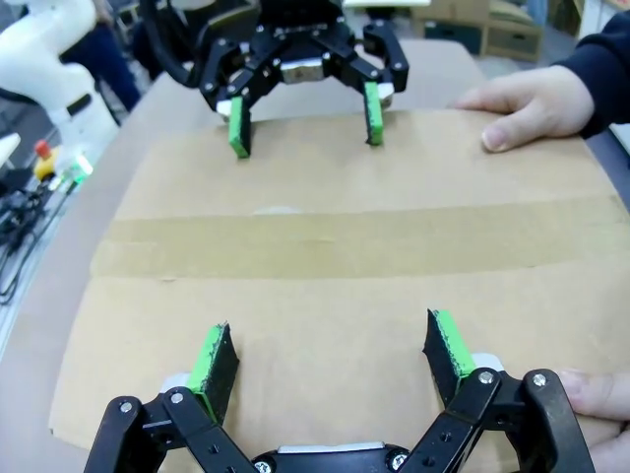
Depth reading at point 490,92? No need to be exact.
24 centimetres
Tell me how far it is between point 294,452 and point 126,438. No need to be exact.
5 centimetres
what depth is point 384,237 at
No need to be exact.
19 centimetres
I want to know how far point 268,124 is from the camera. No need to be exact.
27 centimetres
